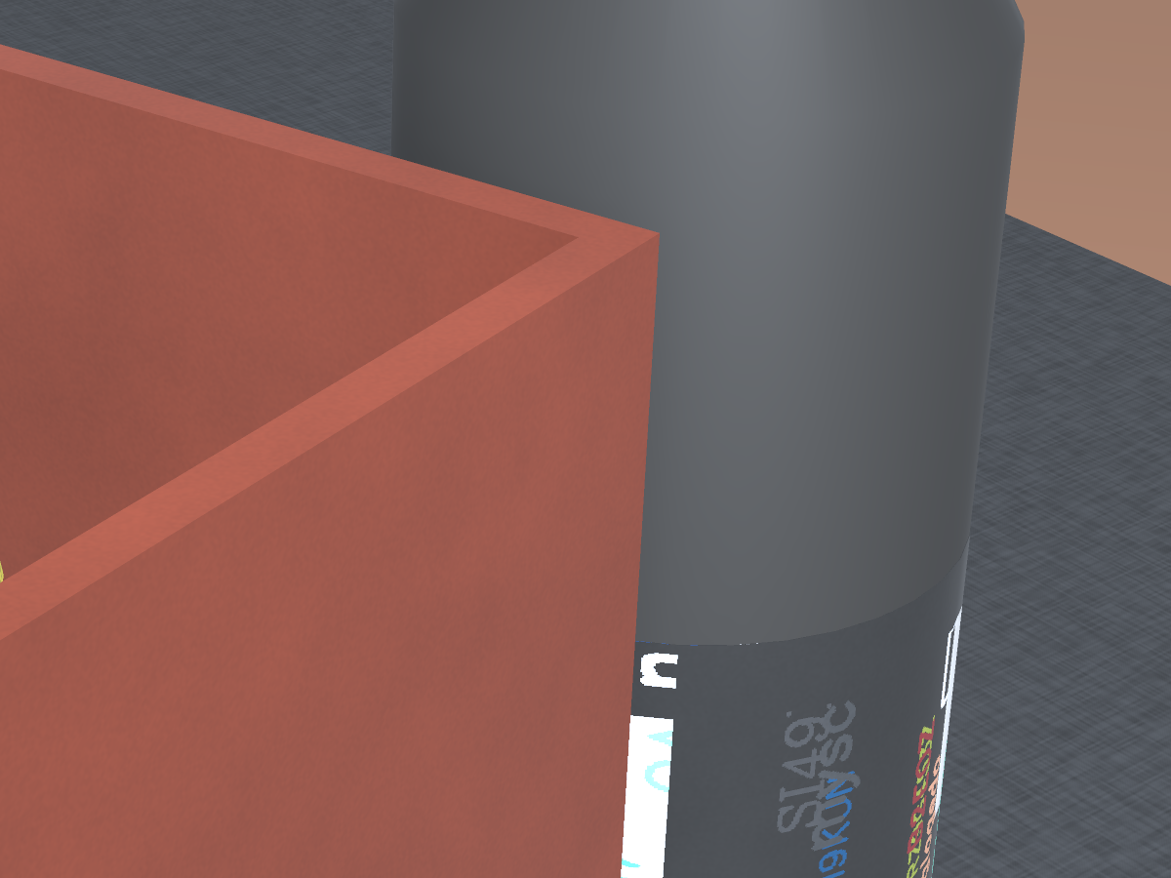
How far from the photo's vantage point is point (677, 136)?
42.2 centimetres

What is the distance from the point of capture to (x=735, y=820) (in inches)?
18.49

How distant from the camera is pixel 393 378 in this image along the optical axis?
0.378 metres

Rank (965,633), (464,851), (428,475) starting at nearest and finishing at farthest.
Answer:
(428,475), (464,851), (965,633)

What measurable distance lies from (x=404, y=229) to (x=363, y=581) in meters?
0.068

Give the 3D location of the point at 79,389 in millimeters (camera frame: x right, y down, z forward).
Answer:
(-73, -7, 475)

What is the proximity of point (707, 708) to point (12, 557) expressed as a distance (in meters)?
0.111

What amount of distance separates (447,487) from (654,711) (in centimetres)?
8.2

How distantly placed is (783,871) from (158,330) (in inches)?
4.67

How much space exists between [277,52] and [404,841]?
2.357 feet

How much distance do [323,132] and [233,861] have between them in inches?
26.78

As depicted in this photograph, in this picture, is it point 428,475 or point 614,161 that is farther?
point 614,161

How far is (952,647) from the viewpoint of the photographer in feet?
1.610

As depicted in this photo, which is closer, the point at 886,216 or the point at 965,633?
the point at 886,216

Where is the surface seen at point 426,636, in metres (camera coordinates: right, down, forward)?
(-0.019, 0.024, 0.396)

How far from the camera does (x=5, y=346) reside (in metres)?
0.480

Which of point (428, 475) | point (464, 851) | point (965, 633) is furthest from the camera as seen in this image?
point (965, 633)

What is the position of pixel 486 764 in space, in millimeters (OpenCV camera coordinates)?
(-13, 41, 419)

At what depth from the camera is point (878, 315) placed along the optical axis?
1.444 feet

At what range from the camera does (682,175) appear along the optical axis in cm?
42.4

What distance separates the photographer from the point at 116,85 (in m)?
0.457

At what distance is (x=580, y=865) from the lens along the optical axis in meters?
0.451

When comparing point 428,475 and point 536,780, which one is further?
point 536,780
